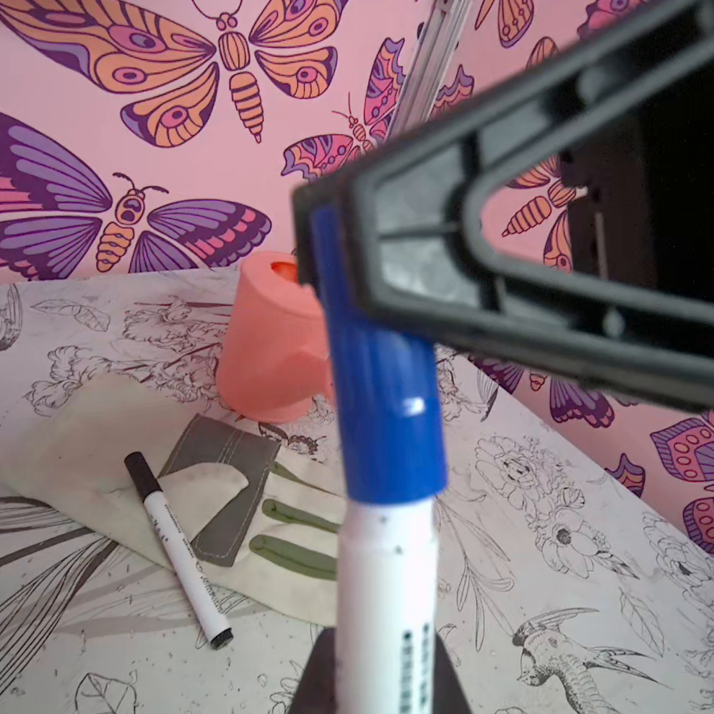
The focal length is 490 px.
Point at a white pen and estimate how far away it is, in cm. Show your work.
Position in the image: (213, 621)
Edges: (130, 454), (224, 644)
Apparent size = sqrt((224 - 130)**2 + (644 - 454)**2) = 212 px
Actual size ~ 13.6 cm
Distance from the camera = focal length * actual size / apparent size = 490 * 13.6 / 212 = 31.4 cm
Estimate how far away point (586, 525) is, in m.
0.518
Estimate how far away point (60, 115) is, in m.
0.431
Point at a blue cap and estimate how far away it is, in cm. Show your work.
Position in the image: (382, 363)
Edges: (331, 359), (432, 344)
Apparent size = sqrt((432 - 331)**2 + (359 - 344)**2) = 102 px
Actual size ~ 1.2 cm
Distance from the camera = focal length * actual size / apparent size = 490 * 1.2 / 102 = 5.8 cm
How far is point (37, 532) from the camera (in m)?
0.305
